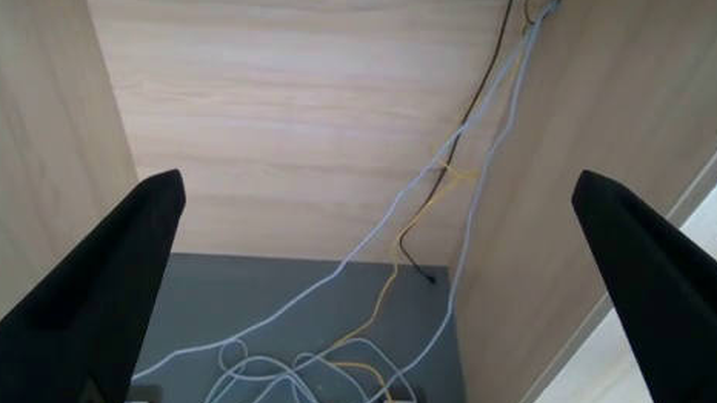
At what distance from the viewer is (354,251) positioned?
47.99 inches

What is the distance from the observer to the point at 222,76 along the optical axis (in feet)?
2.955

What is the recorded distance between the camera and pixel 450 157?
102.3 cm

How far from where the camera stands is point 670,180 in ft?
1.701

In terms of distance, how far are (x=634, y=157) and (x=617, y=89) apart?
0.090m

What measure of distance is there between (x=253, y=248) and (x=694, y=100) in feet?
3.047

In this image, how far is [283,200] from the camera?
1.105m

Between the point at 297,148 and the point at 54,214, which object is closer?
the point at 54,214

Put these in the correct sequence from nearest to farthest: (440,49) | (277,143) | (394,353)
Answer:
(440,49)
(277,143)
(394,353)

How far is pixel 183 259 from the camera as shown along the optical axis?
3.972 feet

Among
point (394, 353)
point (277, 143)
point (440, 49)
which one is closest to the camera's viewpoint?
point (440, 49)

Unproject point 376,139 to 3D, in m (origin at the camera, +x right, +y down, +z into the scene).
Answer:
(0.033, -0.112, 0.997)

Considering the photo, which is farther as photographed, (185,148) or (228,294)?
(228,294)

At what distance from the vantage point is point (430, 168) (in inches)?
40.99

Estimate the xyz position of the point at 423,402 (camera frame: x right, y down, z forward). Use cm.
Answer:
(13.1, 40.7, 105.2)

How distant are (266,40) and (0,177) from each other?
0.431 metres

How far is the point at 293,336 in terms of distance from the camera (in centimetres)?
110.8

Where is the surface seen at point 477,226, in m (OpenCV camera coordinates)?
(0.238, 0.056, 1.058)

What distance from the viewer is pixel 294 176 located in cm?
105.9

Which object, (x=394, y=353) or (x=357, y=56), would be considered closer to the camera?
(x=357, y=56)

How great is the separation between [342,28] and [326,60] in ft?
0.204

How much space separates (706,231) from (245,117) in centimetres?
72.6

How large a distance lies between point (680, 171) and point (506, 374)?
494mm
